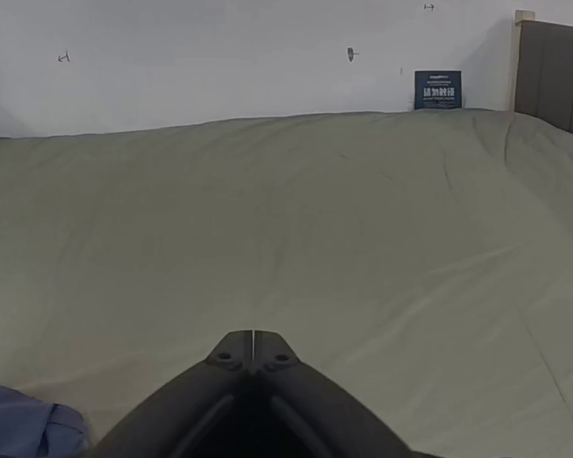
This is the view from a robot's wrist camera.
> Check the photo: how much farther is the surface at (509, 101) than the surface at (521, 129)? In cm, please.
28.3
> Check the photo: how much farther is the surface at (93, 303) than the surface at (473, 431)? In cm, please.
15.1
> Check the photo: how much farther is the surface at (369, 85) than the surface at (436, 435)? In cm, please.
83.6
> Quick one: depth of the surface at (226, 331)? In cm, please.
40.6
